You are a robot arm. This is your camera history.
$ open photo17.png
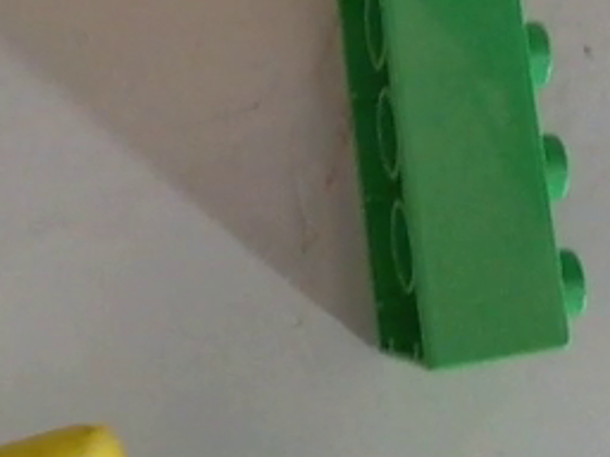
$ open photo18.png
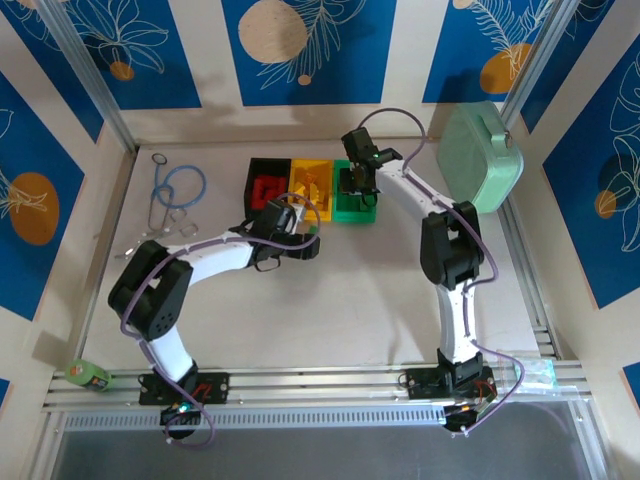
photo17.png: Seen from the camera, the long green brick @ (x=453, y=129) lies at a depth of 11.7 cm.
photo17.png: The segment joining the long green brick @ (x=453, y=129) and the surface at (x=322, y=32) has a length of 3.9 cm.
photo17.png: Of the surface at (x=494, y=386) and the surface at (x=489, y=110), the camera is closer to the surface at (x=489, y=110).
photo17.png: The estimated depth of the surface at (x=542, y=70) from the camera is 12.2 cm.
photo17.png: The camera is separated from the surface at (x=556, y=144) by 12.3 cm.
